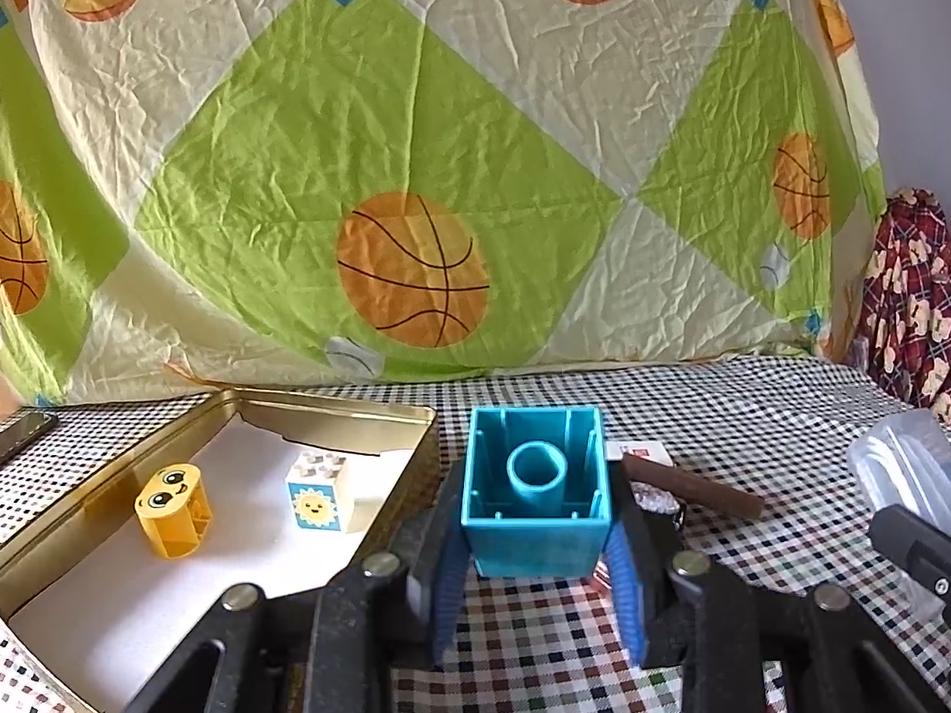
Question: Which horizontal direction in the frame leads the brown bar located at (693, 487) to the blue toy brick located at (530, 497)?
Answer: Left

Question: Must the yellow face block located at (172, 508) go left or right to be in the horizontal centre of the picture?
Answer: Right

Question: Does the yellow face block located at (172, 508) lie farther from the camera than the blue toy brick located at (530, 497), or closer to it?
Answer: Farther

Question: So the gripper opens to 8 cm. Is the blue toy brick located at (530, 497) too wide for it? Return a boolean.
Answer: False

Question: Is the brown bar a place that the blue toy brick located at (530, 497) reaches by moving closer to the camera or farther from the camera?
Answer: Farther

